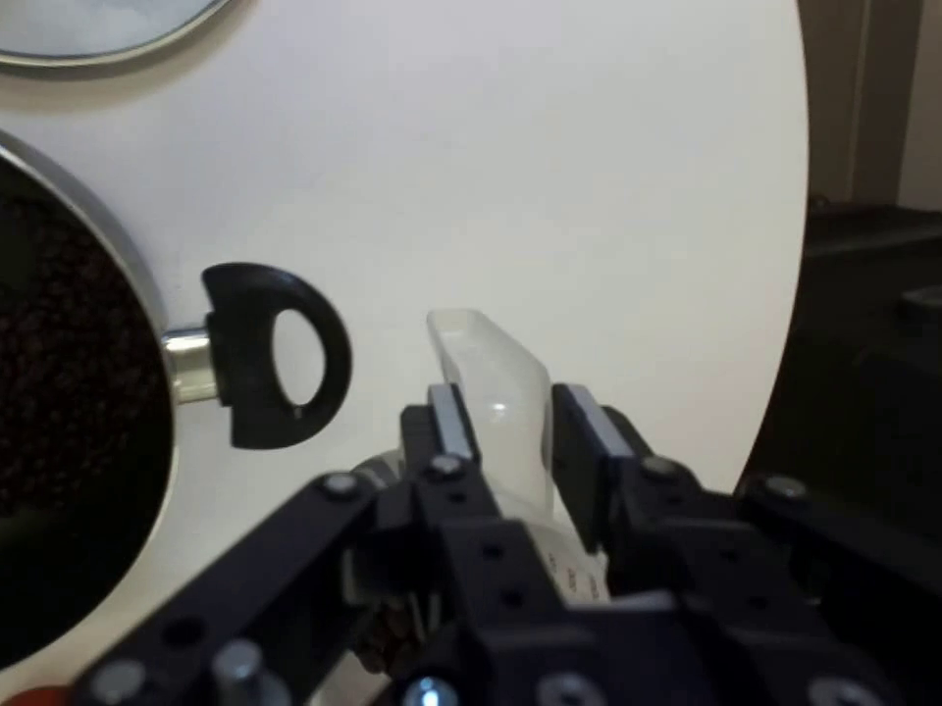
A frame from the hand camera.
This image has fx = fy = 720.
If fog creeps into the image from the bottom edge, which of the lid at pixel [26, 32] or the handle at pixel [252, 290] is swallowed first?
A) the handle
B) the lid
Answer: A) the handle
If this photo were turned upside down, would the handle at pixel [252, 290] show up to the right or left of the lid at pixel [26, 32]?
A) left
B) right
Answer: A) left
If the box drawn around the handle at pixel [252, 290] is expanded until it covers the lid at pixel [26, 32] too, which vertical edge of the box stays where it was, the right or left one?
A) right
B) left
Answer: A) right
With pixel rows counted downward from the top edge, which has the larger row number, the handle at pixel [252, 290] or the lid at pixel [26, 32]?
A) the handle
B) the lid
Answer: A) the handle
